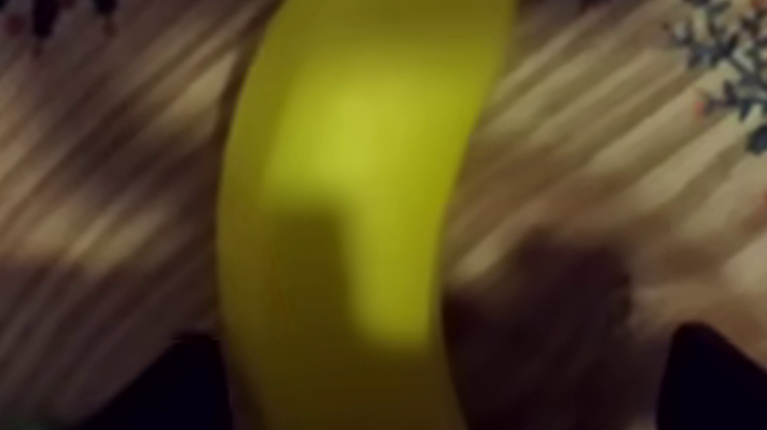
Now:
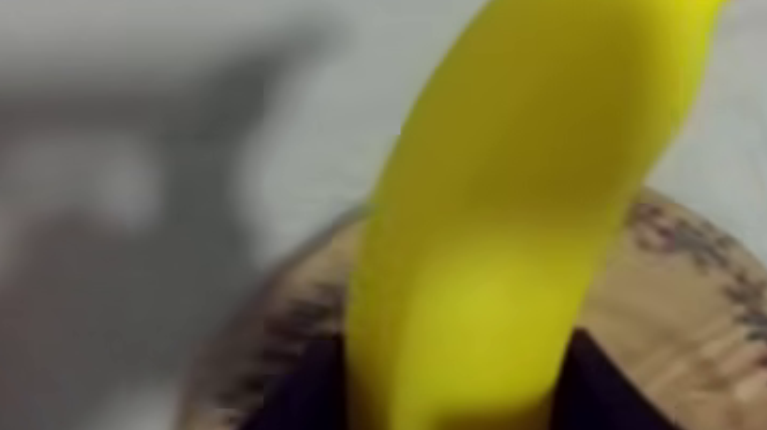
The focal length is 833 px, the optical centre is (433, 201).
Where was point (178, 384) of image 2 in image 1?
out of view
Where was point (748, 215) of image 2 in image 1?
out of view
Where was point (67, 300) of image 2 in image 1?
out of view
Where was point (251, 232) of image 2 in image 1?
out of view
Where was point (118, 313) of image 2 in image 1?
out of view
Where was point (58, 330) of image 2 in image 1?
out of view
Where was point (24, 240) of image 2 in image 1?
out of view
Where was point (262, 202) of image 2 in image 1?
out of view
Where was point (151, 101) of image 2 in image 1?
out of view
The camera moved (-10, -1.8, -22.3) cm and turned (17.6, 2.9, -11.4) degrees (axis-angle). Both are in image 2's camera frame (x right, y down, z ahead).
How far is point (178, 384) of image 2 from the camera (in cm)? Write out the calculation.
Match in image 1: out of view, so can't triangulate
Estimated depth ≈ 32.7 cm
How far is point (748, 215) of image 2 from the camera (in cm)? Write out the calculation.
Match in image 1: out of view, so can't triangulate
Estimated depth ≈ 38.8 cm
